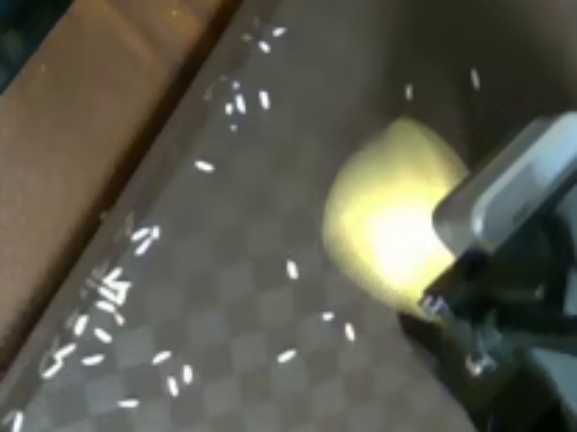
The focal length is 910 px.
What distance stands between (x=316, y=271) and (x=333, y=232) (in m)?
0.015

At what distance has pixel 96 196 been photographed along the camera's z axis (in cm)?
28.5

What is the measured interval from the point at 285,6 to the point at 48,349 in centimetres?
13.5

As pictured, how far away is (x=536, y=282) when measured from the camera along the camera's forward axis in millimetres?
210

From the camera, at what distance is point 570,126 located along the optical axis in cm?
21.4

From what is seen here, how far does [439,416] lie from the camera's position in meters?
0.343

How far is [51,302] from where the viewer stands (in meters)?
0.283

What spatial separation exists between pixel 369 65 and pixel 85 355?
0.448ft

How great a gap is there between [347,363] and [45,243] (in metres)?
0.114

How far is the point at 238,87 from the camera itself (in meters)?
0.297

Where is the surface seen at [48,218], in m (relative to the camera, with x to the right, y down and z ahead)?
(-0.076, 0.001, 0.280)

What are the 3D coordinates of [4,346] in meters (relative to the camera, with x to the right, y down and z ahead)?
(-0.089, 0.041, 0.279)

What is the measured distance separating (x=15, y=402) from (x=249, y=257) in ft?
0.290

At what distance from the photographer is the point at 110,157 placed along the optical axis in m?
0.286

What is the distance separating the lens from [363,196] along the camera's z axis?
0.320 metres

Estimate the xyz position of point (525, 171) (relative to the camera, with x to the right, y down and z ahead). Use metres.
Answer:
(0.053, -0.010, 0.211)

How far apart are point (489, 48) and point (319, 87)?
0.228ft

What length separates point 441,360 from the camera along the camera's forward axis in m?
0.288
